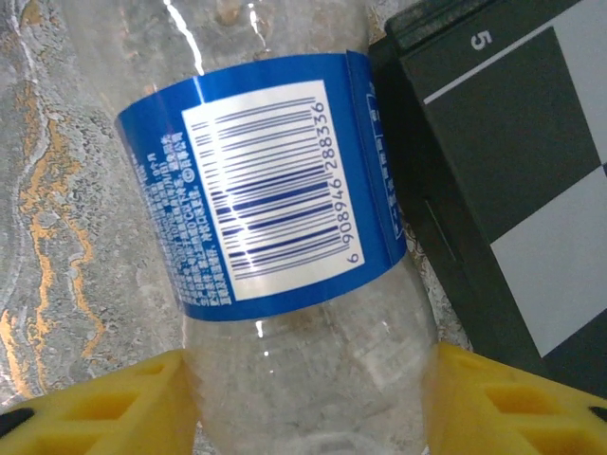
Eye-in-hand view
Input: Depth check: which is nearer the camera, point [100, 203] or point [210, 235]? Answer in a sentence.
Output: Point [210, 235] is the nearer one.
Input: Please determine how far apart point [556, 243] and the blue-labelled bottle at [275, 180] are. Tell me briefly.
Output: ~8.4cm
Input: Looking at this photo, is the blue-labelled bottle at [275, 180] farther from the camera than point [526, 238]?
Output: no
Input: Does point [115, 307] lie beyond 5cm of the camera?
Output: yes
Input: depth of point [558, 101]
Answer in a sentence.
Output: Point [558, 101] sits about 9.4cm away.
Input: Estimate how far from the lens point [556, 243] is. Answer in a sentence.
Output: Its depth is about 10.1cm.
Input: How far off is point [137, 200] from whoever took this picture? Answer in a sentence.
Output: Its depth is about 11.1cm.
